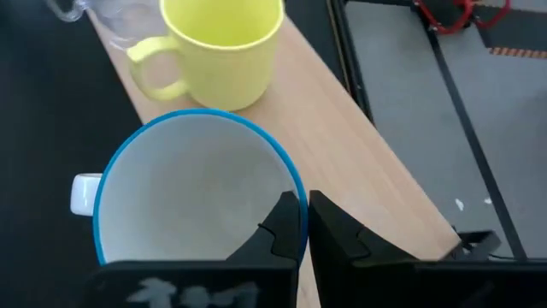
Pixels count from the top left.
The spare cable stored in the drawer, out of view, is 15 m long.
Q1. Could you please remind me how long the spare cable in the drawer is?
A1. It is 15 m long.

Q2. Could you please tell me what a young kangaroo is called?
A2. A young kangaroo is called a joey.

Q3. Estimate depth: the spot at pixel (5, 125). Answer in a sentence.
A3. Relative to the camera, the spot at pixel (5, 125) sits at a depth of 371 millimeters.

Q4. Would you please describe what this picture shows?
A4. A black gripper is positioned by a white, blue-rimmed mug, with a yellow mug and a clear object nearby on or beside a light wooden board, and some dark and grey surfaces around them.

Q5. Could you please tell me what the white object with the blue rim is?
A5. It is a mug, seen from above.

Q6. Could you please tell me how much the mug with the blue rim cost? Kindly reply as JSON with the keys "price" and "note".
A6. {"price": null, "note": "I'm sorry, but the price can't be determined from the photo."}

